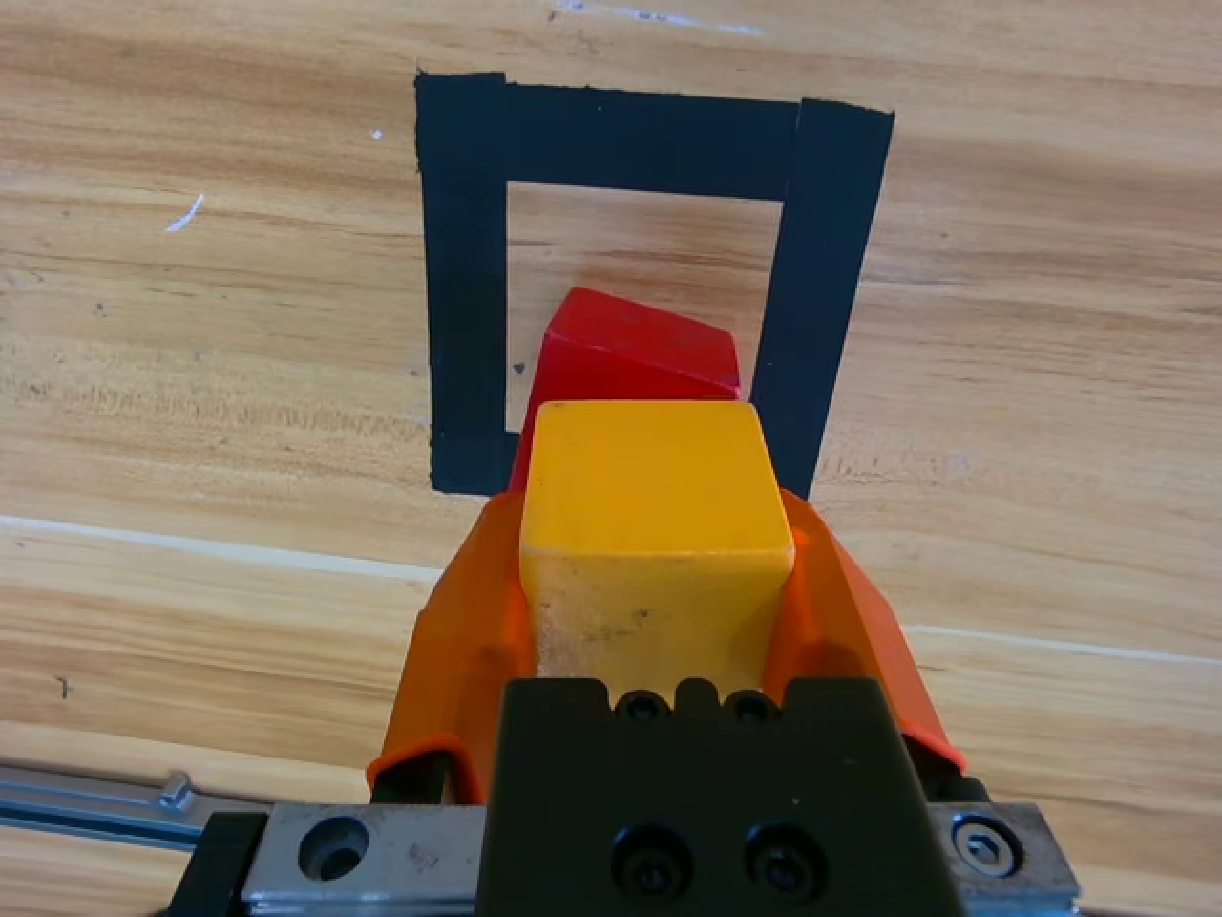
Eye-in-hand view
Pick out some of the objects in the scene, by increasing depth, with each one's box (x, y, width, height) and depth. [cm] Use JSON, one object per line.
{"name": "red block", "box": [510, 287, 231, 204], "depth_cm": 14.4}
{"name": "black tape square", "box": [416, 73, 478, 422], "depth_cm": 16.5}

